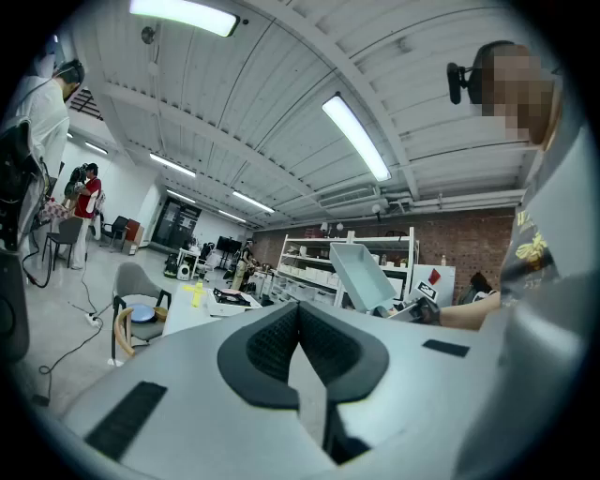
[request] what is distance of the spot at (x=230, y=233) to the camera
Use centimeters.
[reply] 603 cm, roughly.
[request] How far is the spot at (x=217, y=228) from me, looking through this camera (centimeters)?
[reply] About 568 cm from the camera.
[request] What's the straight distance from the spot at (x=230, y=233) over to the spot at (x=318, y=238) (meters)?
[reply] Close to 4.61 m.
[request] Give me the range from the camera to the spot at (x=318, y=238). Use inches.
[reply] Roughly 121 in from the viewpoint.
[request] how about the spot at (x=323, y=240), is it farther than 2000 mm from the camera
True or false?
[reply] true
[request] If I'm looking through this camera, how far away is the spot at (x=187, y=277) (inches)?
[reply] Around 123 in.
